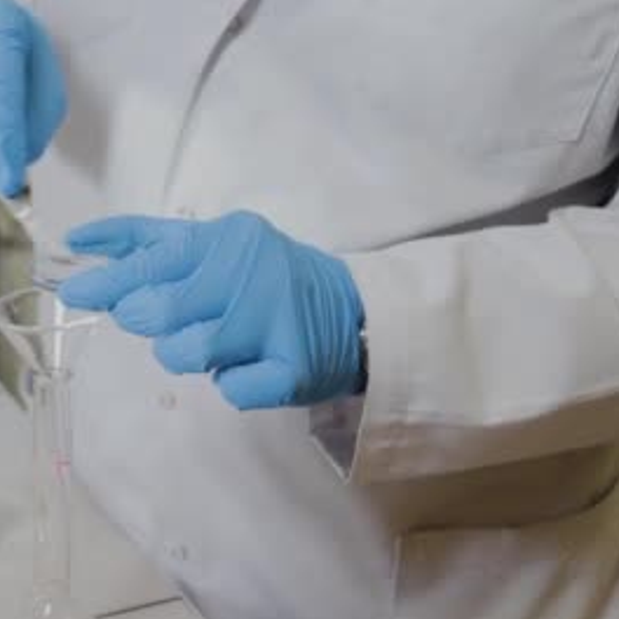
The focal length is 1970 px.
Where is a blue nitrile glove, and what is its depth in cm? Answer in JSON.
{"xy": [228, 303], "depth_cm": 99.5}
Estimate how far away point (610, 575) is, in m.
1.217
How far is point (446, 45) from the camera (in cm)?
109.0
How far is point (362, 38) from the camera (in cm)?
111.9
